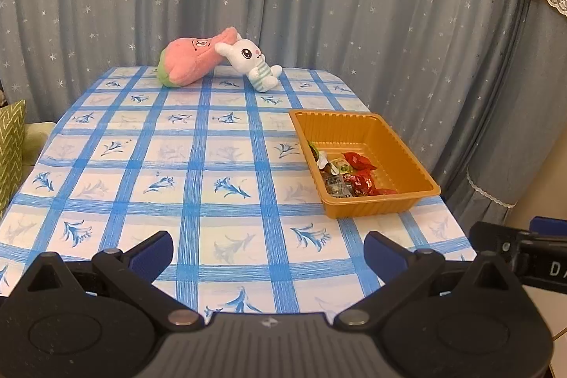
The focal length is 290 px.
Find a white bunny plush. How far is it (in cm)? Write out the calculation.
Position in the image: (242, 55)
Opposite edges: (233, 44), (276, 85)
Apparent size = sqrt((276 - 233)^2 + (85 - 44)^2) = 59 px
True size: about 15.5 cm
Depth = focal length * true size / apparent size = 290 * 15.5 / 59 = 76.2 cm
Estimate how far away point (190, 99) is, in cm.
70.9
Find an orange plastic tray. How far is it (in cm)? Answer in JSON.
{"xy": [336, 133], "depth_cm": 60.9}
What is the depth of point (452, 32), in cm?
98.2
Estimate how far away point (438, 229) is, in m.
0.43
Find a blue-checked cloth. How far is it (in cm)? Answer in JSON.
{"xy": [206, 161], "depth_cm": 52.4}
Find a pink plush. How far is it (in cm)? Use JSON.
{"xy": [188, 58], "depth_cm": 70.1}
